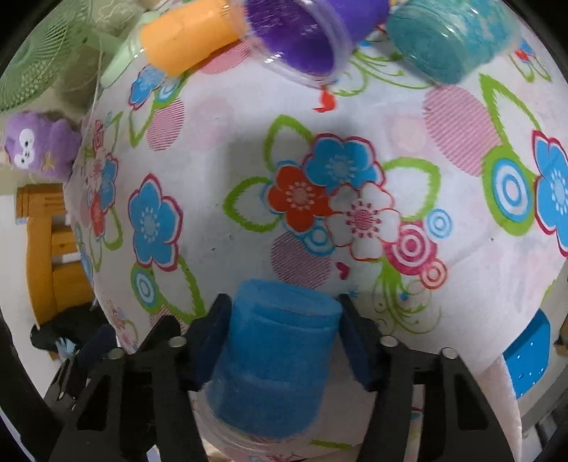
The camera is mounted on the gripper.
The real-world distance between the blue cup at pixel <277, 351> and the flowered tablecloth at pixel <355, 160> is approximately 105 mm.
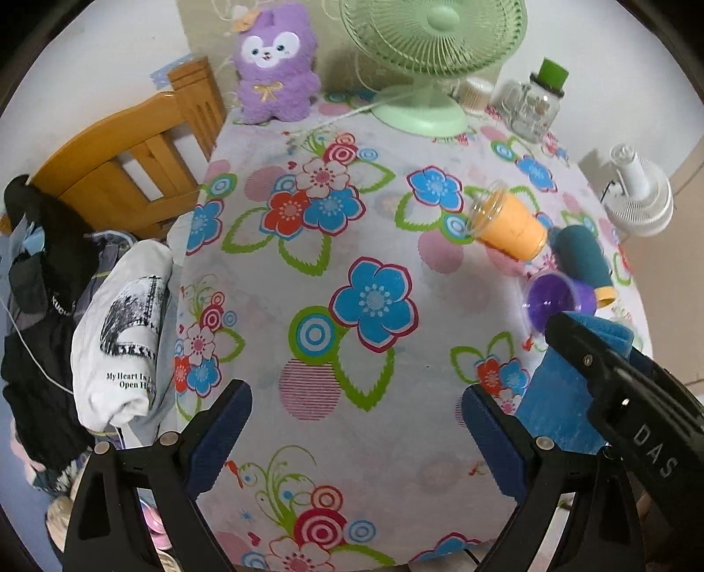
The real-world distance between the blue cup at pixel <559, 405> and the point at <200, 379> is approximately 295 mm.
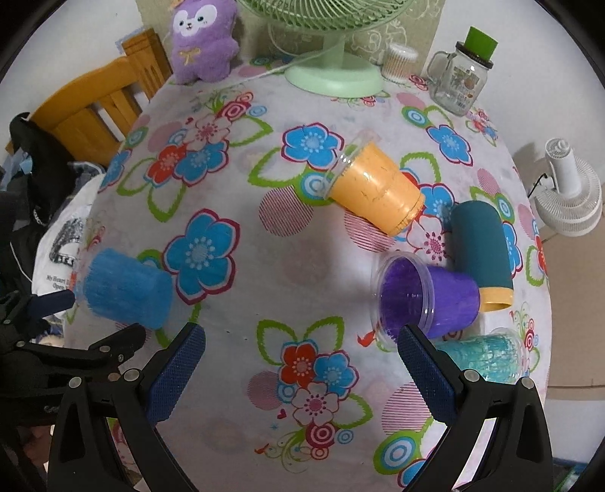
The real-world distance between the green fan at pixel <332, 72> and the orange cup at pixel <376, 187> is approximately 272 mm.
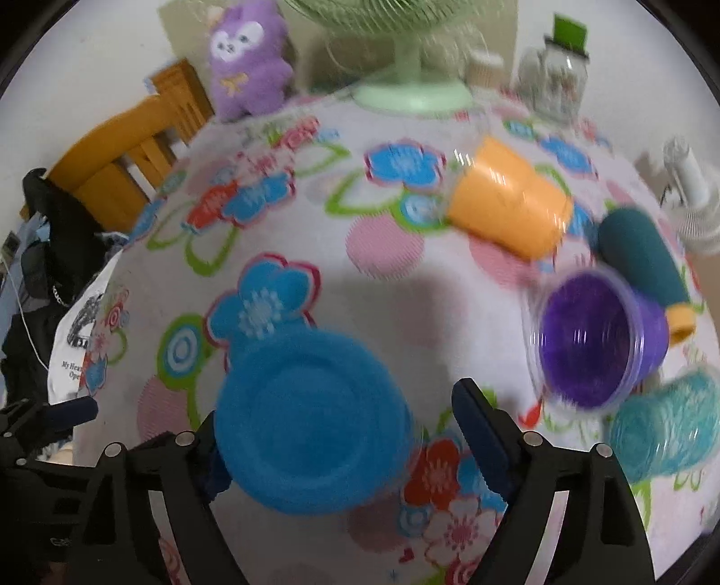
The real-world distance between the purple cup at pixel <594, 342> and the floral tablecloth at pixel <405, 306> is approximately 114 mm.
